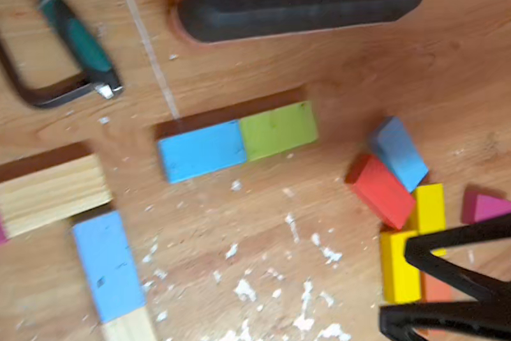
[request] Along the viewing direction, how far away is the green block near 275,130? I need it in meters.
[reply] 0.313 m
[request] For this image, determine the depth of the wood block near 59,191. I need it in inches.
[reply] 10.0 in
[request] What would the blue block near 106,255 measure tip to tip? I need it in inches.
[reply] 2.4 in
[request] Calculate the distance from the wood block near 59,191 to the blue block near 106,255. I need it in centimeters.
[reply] 4.6 cm
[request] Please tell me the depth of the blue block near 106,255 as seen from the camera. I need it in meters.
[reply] 0.264 m
